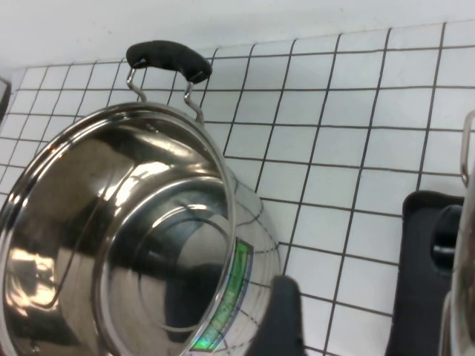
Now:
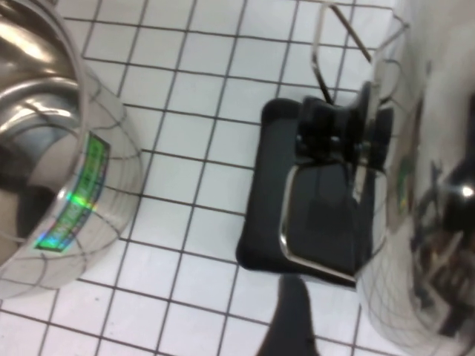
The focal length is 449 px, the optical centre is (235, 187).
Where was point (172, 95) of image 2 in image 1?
[306, 187]
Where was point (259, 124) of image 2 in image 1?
[401, 216]
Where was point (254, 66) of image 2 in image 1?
[391, 156]
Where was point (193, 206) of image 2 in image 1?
[334, 303]
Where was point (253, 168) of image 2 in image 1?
[397, 264]
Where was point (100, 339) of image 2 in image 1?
out of view
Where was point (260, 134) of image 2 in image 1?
[403, 228]
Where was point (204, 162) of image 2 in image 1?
[343, 256]
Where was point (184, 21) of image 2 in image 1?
[317, 118]
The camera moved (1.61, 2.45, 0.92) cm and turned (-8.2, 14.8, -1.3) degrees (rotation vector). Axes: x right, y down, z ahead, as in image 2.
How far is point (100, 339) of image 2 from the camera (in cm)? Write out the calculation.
Match in image 1: out of view, so can't triangulate
Depth ≈ 36.9 cm
